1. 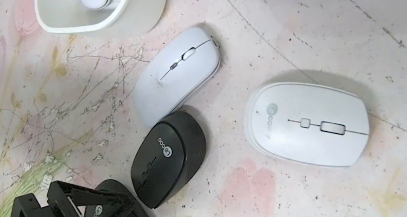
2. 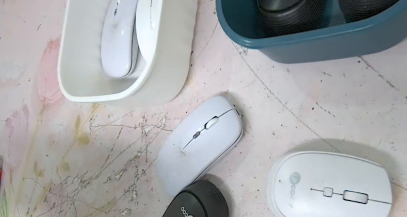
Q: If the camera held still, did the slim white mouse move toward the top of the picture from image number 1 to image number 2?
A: no
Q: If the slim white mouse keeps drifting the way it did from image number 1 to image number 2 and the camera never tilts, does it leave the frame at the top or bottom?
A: bottom
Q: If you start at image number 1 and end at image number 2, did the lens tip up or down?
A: up
